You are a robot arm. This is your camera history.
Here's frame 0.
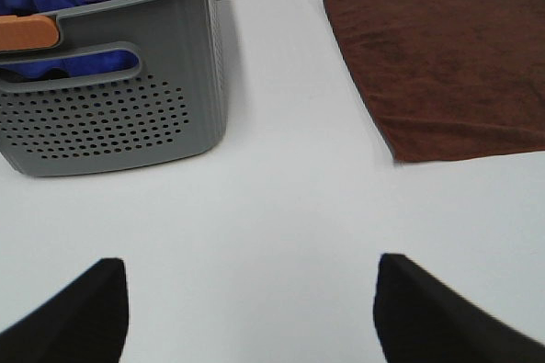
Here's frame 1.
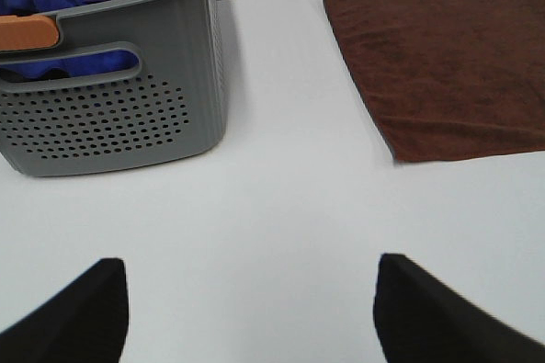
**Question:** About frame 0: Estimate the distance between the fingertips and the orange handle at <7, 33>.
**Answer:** I estimate 29 centimetres.

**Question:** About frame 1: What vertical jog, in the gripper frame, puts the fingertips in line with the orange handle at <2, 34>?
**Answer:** You need 5 centimetres up.

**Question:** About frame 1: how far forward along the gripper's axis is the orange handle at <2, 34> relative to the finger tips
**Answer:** I'd say 24 centimetres.

